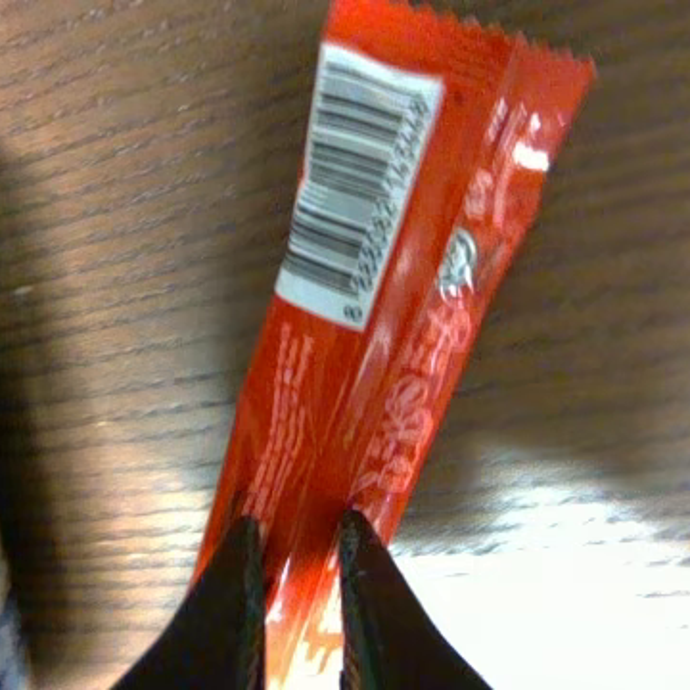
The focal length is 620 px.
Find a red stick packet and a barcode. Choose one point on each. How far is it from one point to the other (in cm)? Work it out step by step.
Red stick packet: at (447, 98), depth ≈ 7.7 cm
Barcode: at (376, 102), depth ≈ 7.9 cm
Offset across the image ≈ 0.9 cm
Depth offset = 7.9 − 7.7 = 0.2 cm
Total distance = √(offset across the image² + depth offset²) = √(0.9² + 0.2²) = 0.9 cm
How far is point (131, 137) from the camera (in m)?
0.095
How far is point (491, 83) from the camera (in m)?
0.076
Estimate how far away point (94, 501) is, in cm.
11.3
